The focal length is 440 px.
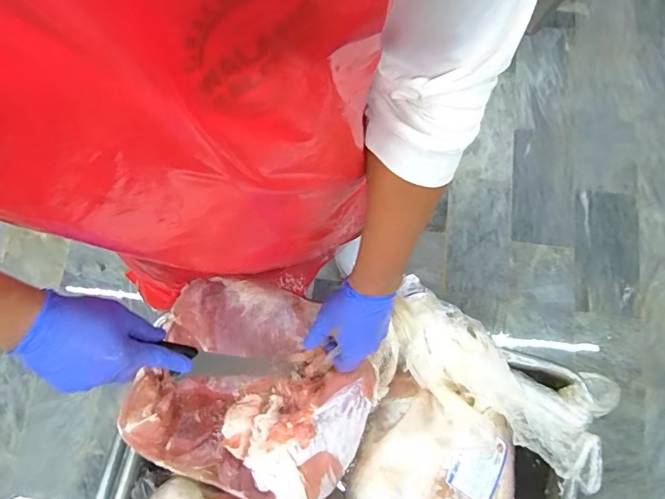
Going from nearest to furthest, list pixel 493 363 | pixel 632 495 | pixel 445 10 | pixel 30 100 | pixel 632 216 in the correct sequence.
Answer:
pixel 30 100
pixel 445 10
pixel 493 363
pixel 632 495
pixel 632 216

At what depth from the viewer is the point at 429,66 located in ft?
1.043

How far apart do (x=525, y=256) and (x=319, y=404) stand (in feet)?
3.456

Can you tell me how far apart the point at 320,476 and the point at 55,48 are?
1.833 feet

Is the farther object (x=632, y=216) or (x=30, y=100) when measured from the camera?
(x=632, y=216)

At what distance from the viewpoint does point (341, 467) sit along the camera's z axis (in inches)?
23.25

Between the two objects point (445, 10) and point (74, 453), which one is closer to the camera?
point (445, 10)

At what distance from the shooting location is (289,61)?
8.08 inches

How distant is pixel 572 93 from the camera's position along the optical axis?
1.559 m

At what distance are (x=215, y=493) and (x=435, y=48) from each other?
0.662 metres

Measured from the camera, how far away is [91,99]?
18.3 cm

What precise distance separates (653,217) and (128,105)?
163.6cm

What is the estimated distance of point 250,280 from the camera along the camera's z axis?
0.666 m

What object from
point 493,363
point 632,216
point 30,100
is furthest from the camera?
point 632,216

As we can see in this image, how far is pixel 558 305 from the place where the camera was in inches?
53.97

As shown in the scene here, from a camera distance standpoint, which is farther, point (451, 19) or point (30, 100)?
point (451, 19)

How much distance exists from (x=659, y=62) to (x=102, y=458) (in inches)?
86.83

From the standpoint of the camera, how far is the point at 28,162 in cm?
20.3

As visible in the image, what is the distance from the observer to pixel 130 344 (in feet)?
1.427

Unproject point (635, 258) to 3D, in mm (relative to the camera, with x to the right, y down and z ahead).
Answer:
(921, 29, 1394)

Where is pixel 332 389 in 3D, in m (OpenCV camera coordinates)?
(-0.001, 0.182, 0.576)

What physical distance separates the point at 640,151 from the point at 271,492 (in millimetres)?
1534

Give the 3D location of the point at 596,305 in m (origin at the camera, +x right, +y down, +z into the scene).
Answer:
(0.783, 0.166, 1.358)
